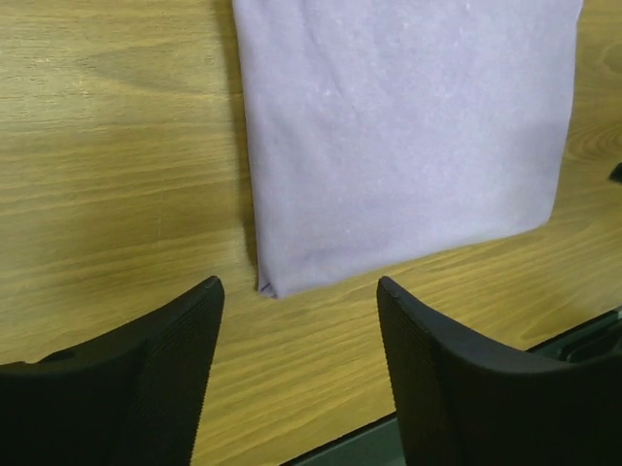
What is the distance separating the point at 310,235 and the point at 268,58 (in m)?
0.092

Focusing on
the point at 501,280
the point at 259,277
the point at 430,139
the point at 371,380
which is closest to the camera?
the point at 259,277

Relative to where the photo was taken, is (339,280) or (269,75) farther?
(339,280)

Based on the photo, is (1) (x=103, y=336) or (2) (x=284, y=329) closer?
(1) (x=103, y=336)

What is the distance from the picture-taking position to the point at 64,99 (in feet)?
0.504

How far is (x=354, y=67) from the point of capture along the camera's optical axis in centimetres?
20.1

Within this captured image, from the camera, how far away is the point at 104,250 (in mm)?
174

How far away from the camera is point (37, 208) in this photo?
0.519 feet

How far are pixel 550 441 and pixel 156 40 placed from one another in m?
0.188

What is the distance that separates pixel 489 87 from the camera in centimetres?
24.8

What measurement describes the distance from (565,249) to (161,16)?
1.205 feet

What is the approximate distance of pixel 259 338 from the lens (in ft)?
0.730

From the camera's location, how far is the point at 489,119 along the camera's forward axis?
0.256 metres

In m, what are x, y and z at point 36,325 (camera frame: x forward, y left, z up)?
(0.169, 0.124, -0.040)

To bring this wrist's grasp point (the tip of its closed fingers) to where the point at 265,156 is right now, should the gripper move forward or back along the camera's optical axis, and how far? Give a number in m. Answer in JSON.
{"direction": "forward", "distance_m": 0.039}

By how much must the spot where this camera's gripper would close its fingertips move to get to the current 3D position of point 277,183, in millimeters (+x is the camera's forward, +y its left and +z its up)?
(47, 12, 47)

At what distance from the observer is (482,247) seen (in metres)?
0.295

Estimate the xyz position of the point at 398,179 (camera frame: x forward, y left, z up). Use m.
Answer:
(0.233, -0.052, 0.036)

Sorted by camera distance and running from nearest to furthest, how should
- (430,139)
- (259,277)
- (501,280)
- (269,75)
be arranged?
(269,75)
(259,277)
(430,139)
(501,280)

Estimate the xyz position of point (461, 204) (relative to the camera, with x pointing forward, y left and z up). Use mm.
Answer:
(260, -101, 23)

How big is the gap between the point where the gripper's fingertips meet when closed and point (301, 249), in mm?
65

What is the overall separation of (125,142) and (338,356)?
0.180 m

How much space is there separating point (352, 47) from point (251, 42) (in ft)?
0.185

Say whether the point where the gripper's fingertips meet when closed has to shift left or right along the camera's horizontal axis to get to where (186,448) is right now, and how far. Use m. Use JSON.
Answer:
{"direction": "left", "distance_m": 0.030}

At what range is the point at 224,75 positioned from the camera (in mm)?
179

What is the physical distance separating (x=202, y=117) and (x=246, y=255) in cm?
7.4

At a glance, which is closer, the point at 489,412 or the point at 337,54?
the point at 489,412
